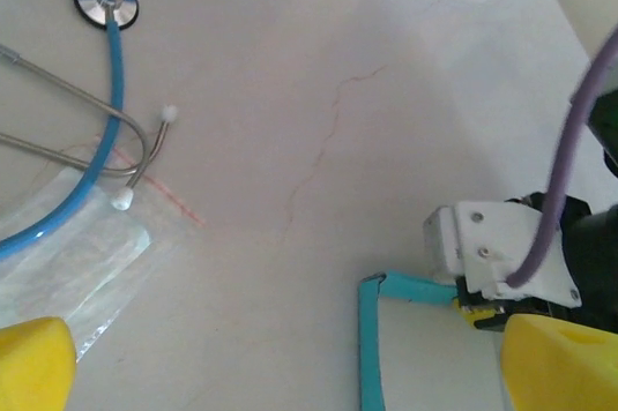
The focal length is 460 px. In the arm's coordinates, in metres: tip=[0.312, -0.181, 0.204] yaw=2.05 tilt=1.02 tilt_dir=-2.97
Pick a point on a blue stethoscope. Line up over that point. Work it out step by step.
Blue stethoscope: at (103, 1)
Where the gripper would land: (132, 388)
Offset right in the picture ≈ -0.060 m
Offset up in the picture ≈ 0.247 m
Picture right, in the arm's axes = (cos(yaw), sin(yaw)) = (cos(2.05), sin(2.05)) = (-0.461, 0.887)
Picture up, in the arm's axes = (-sin(yaw), cos(yaw)) = (-0.887, -0.461)
Move = offset right × picture right + offset up × picture up = -0.060 × (-0.461, 0.887) + 0.247 × (-0.887, -0.461) = (-0.191, -0.167) m
Goal = tip + move = (0.312, -0.181) + (-0.191, -0.167) = (0.121, -0.348) m
Distance to move = √((-0.191)² + (-0.167)²) = 0.254 m
Lined up before the move (within 0.02 m)? 0.254 ≥ 0.02, so no
